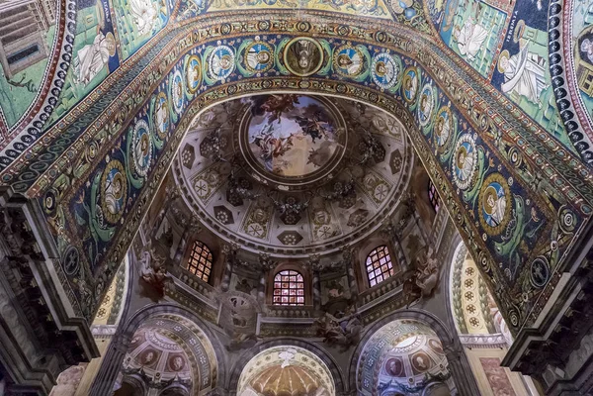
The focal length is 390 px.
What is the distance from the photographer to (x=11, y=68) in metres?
5.84

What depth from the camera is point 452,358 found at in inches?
465

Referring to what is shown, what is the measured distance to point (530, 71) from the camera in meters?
7.19

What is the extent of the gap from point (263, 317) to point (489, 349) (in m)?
8.37

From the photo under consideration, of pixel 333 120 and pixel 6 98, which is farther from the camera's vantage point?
pixel 333 120

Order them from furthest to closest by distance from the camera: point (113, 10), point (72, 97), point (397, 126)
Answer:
1. point (397, 126)
2. point (113, 10)
3. point (72, 97)

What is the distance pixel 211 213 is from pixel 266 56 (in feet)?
28.7

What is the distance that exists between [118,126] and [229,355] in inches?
393

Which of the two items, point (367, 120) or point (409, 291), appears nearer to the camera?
point (409, 291)

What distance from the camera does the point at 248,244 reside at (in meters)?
18.8

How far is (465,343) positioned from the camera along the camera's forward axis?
1189cm

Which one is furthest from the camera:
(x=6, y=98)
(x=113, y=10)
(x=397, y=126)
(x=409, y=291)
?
(x=397, y=126)

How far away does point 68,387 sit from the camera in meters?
10.4

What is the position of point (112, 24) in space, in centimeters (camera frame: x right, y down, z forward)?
(-380, -358, 798)

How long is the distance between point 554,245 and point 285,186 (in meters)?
15.6

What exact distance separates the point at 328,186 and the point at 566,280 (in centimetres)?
1563

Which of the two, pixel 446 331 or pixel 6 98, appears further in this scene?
pixel 446 331

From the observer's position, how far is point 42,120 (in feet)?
20.3

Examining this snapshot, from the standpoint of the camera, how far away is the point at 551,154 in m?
6.23

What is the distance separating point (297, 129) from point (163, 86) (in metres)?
11.2

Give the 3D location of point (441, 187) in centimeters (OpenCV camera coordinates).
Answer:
(351, -25, 938)

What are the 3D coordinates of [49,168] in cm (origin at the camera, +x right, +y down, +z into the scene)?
(-344, -41, 539)

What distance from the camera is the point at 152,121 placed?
8906mm
